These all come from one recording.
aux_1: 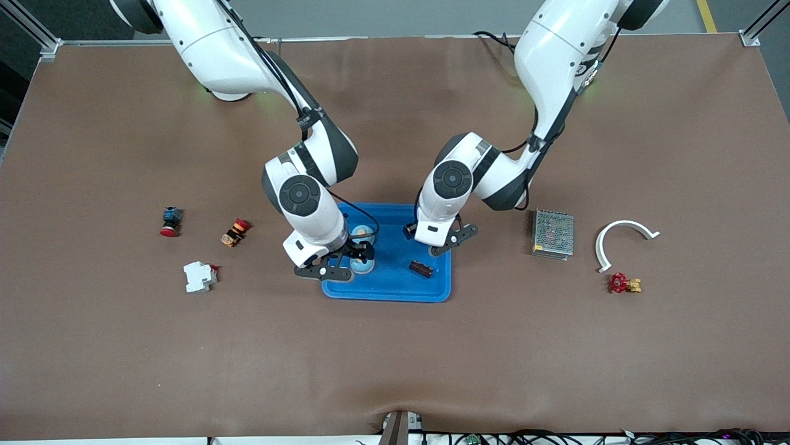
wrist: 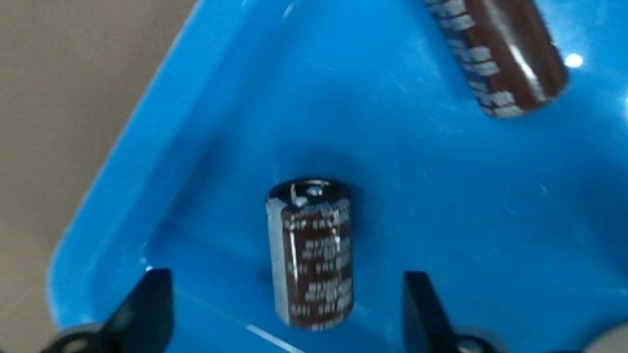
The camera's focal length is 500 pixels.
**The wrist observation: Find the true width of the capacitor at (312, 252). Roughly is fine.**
About 3 cm.

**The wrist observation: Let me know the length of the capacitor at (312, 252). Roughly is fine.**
Estimated 5 cm.

